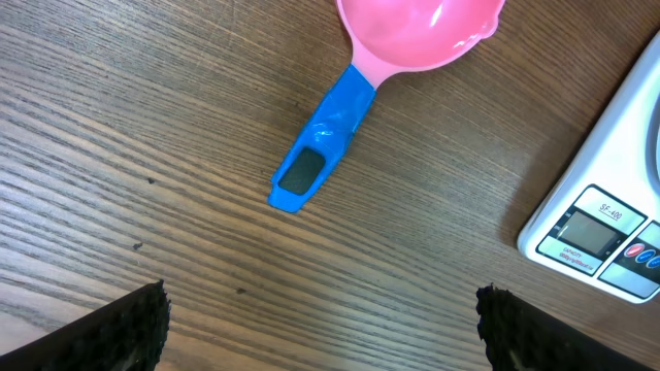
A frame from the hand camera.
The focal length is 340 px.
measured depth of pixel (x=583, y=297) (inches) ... 10.9
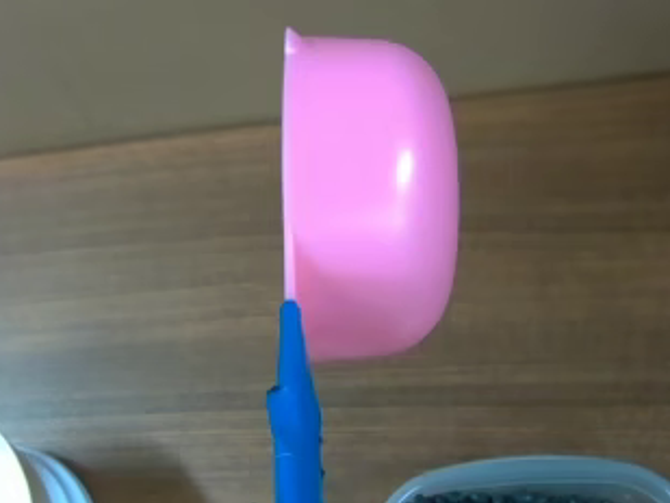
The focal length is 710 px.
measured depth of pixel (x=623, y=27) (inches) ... 19.6
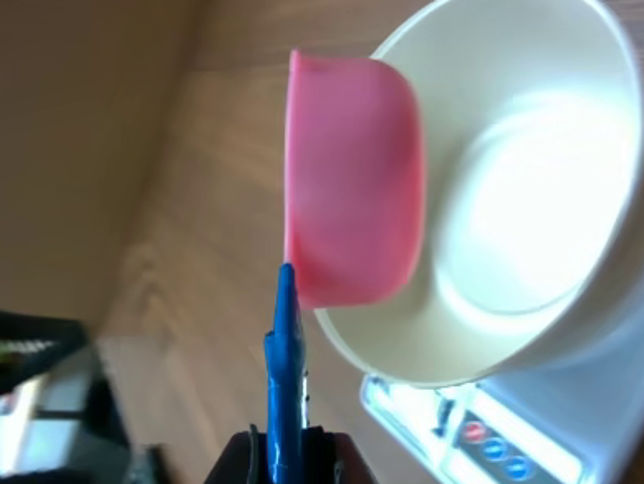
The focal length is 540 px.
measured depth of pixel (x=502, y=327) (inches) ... 10.0
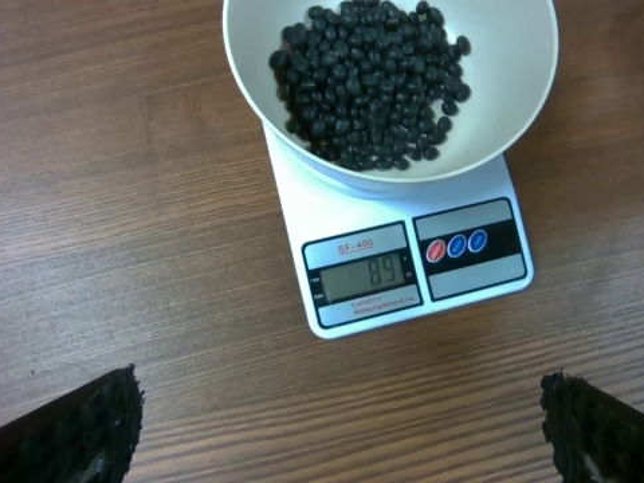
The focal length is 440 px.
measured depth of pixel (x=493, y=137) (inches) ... 8.9
